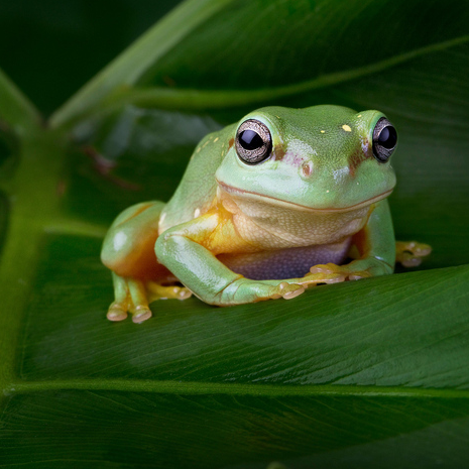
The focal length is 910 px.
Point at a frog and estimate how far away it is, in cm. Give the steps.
Location: (264, 214)
Edges: (113, 271), (391, 165)
Span in the image = √((391 − 113)² + (271 − 165)²) = 298 px
Physical span ≈ 5.2 cm
Depth = focal length × physical span / span in the image = 910 × 5.2 / 298 = 15.9 cm
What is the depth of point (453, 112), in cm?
18.2
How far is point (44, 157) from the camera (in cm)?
20.9
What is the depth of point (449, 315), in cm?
12.5
